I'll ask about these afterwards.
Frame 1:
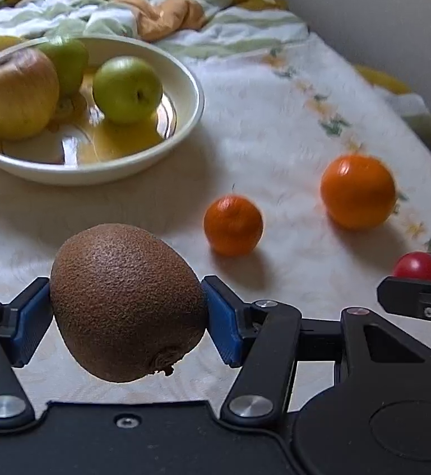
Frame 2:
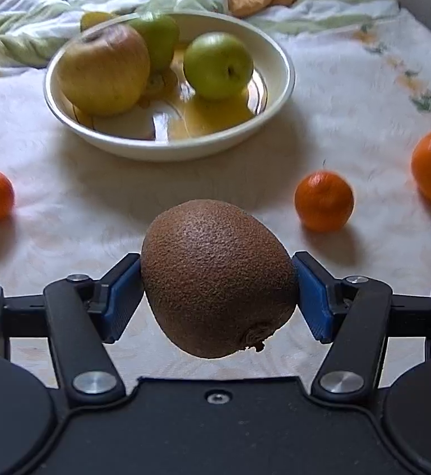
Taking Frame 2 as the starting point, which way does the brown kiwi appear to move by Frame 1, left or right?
left
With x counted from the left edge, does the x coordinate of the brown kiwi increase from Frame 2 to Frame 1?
no
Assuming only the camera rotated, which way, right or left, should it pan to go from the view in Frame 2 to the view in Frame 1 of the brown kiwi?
right
